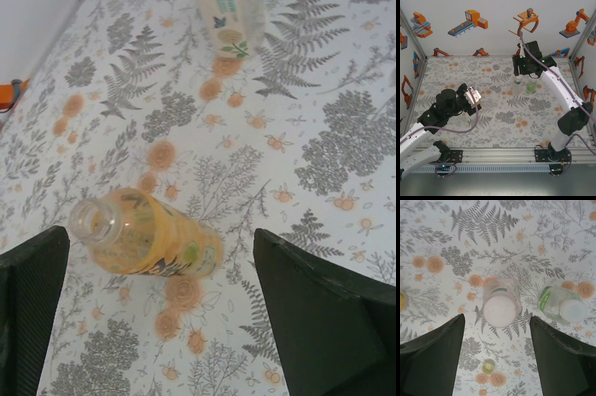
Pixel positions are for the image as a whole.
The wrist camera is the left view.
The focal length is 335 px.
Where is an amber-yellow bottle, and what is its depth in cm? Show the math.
Pixel: (147, 236)
Edges: (144, 273), (149, 193)
Size in the image = √((149 − 144)² + (273 − 193)²) = 80 px
Physical size ≈ 5.7 cm
Depth = focal length × physical size / size in the image = 335 × 5.7 / 80 = 23.9 cm
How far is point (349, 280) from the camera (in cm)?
8.7
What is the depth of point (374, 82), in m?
0.35
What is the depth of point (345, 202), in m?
0.33
